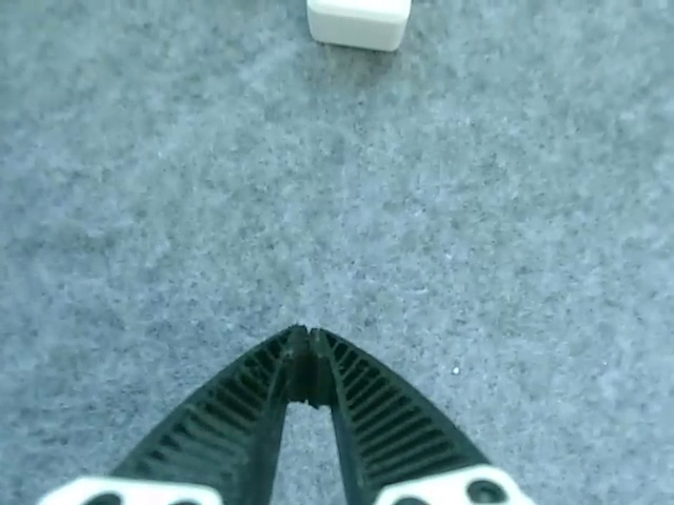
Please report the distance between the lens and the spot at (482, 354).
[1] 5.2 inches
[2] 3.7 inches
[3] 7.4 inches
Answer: [3]
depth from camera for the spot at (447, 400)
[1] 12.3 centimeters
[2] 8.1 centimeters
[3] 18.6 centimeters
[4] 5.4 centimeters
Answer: [3]
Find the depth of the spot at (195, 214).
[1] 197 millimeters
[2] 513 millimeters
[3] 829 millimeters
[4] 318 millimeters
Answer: [1]
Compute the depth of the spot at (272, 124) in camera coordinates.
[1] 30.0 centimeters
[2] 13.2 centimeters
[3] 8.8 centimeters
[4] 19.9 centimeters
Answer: [4]
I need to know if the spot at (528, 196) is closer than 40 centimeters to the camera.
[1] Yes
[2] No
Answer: [1]
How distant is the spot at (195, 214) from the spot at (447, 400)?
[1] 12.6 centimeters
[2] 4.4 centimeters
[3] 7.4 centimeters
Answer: [1]
